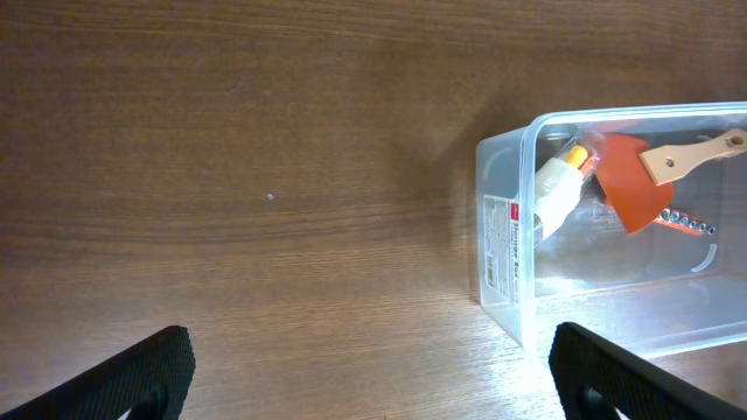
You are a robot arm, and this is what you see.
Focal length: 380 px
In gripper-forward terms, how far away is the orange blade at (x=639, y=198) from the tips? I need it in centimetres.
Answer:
Around 24.4 cm to go.
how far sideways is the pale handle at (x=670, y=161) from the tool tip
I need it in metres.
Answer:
It's 0.281 m to the right.
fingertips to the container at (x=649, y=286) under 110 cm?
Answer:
yes
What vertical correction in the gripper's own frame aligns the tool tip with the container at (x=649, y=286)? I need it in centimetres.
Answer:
It's 17.7 cm down.
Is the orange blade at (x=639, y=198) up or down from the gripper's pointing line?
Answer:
Shift down.
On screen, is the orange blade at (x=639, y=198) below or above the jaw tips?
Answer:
In the image, the orange blade at (x=639, y=198) is above the jaw tips.
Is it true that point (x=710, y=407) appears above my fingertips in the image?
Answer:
No.
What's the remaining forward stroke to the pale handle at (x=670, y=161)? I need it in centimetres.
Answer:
27.1 cm more.
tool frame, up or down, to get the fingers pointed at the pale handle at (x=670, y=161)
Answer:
The gripper should go down.
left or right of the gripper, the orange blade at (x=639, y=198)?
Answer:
Right.
